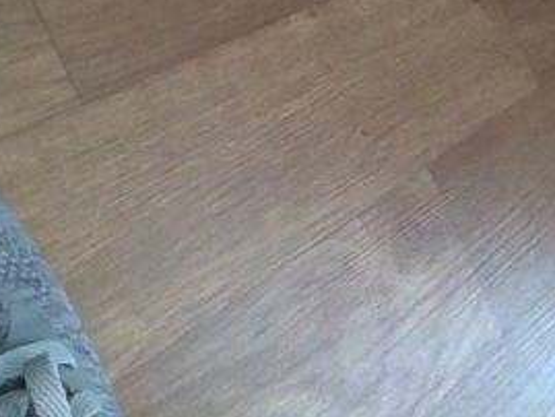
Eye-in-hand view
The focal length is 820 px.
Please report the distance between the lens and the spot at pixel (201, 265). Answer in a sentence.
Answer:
The estimated depth of the spot at pixel (201, 265) from the camera is 0.374 meters.
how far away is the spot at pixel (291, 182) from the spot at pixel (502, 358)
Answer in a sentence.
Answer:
The Euclidean distance from the spot at pixel (502, 358) to the spot at pixel (291, 182) measures 0.175 meters.
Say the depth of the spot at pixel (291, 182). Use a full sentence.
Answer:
The distance between the camera and the spot at pixel (291, 182) comes out to 0.415 meters.
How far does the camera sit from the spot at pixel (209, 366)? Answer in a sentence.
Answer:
In this image, the depth of the spot at pixel (209, 366) is roughly 0.367 meters.
